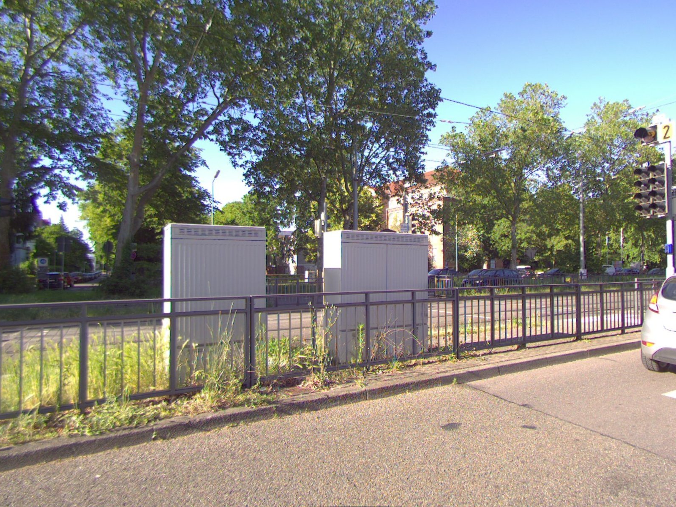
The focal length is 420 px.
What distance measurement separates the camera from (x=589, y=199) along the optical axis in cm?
3961

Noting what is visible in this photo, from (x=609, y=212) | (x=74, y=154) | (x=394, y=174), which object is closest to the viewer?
(x=74, y=154)

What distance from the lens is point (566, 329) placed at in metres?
7.01

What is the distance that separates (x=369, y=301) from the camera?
4.98 meters

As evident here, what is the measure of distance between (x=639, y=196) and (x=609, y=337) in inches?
166

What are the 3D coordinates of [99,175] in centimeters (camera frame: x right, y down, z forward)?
(-1409, -443, 2553)

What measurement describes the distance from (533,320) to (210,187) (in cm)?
3076

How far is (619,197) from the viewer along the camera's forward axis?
145 ft

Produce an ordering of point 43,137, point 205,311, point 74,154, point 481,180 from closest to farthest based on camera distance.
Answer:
1. point 205,311
2. point 43,137
3. point 74,154
4. point 481,180

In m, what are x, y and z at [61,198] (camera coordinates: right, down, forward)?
(-15.23, -2.89, 23.92)

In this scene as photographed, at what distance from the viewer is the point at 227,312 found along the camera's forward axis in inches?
170

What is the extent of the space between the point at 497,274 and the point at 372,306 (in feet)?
56.6

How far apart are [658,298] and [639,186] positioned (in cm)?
543

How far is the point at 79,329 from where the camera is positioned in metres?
9.03

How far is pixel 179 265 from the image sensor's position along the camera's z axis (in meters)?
4.34

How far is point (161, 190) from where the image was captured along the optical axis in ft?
130

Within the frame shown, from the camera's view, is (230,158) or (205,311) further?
(230,158)

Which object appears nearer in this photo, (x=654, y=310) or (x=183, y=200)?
(x=654, y=310)

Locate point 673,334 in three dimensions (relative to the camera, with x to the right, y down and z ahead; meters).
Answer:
(4.06, 0.95, 4.80)

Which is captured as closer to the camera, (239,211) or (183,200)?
(183,200)

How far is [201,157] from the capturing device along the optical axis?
138ft

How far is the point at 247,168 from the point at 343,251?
65.4 feet

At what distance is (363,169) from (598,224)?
25.5 meters
